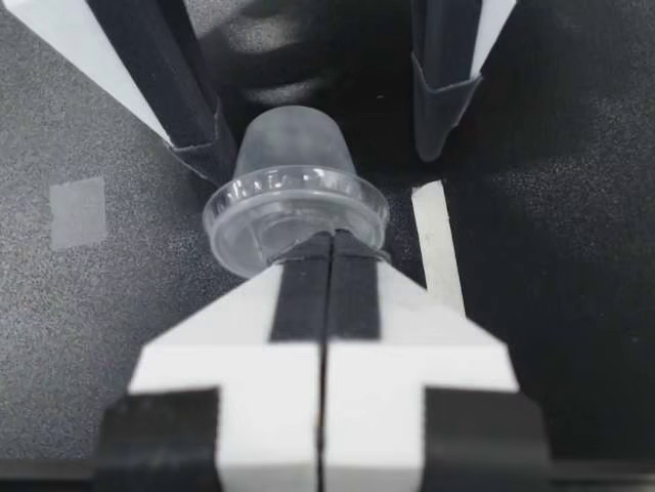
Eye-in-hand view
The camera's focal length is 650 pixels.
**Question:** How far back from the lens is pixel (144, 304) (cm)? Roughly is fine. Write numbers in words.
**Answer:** Twenty centimetres.

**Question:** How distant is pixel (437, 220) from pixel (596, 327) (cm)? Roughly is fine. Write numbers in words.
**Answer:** Five centimetres.

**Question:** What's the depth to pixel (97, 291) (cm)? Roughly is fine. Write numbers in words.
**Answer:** Twenty centimetres.

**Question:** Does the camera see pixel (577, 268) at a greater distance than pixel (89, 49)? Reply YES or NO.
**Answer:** YES.

